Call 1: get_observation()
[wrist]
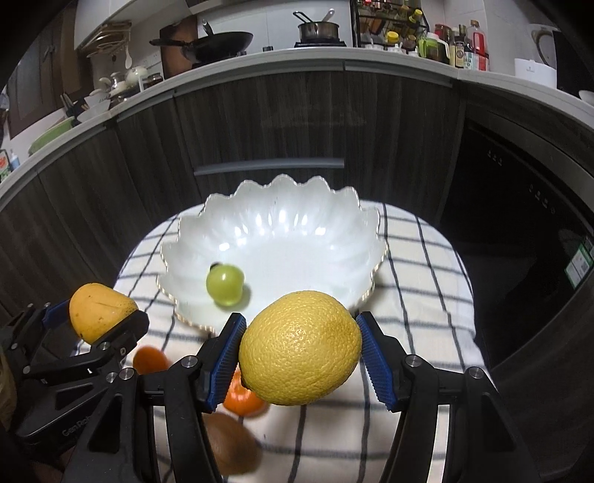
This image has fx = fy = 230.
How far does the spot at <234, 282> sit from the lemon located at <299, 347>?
About 17.5 cm apart.

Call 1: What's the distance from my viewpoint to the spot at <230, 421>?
The spot at <230, 421> sits about 14.8 cm away.

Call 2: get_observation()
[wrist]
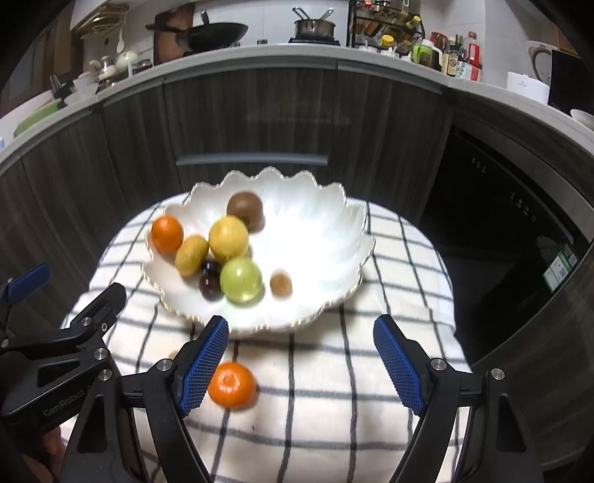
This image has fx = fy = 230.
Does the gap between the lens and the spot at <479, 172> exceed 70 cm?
no

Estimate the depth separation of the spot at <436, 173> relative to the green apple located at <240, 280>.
44.9 cm.

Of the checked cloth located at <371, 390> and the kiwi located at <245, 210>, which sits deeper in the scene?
Probably the kiwi.

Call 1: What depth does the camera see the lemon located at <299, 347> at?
About 8.5 cm.

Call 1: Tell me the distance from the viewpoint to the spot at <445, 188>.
Depth: 71.6 cm.

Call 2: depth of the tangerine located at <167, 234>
About 24.1 cm.

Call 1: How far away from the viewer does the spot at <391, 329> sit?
Estimated at 23.7 cm.

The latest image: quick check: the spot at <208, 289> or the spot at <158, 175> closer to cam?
It's the spot at <208, 289>.

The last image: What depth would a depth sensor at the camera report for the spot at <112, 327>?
Depth: 21.6 cm.

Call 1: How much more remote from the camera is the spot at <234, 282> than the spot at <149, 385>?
Roughly 18.5 cm.

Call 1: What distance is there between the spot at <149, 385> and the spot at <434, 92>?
roughly 85.3 cm

